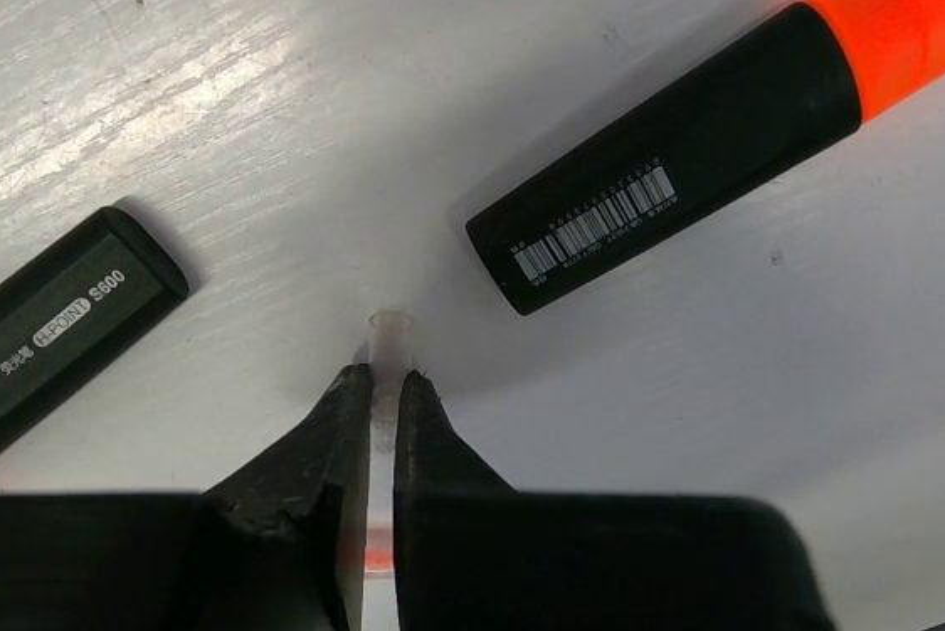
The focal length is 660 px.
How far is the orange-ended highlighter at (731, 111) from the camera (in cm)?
12.4
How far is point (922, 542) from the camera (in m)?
0.18
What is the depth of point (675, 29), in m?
0.13
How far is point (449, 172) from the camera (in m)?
0.13
